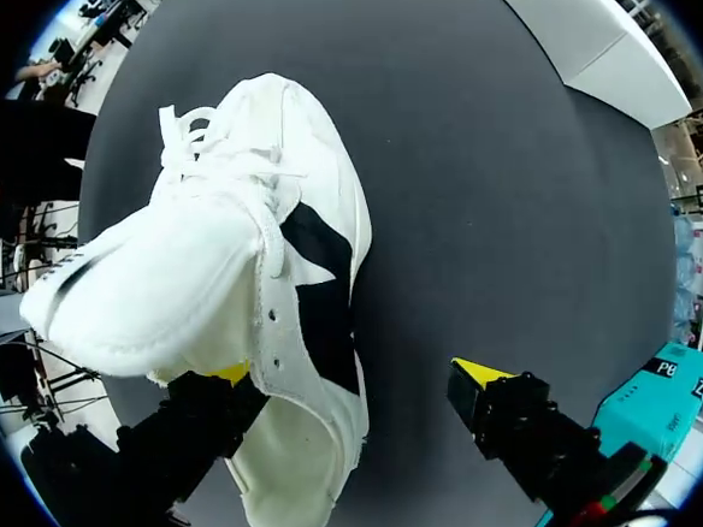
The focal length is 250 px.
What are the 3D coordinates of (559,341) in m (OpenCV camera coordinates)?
(0.196, 0.072, 0.171)

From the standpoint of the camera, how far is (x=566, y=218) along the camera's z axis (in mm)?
170

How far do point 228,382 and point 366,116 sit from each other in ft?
0.65

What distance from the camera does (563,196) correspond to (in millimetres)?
169

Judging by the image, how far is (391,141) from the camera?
0.18 meters

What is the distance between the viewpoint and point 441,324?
0.582 ft

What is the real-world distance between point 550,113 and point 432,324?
25.3 centimetres

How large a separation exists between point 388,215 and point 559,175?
0.584ft

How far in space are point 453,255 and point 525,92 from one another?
20.2cm

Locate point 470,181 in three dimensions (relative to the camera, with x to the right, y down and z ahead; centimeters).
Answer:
(9.2, -6.5, 17.5)

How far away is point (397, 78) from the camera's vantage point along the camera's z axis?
0.18 metres

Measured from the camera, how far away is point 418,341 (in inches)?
7.02

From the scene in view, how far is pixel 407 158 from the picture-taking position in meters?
0.18

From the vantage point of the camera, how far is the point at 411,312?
0.18 m

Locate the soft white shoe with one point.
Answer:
[235,252]
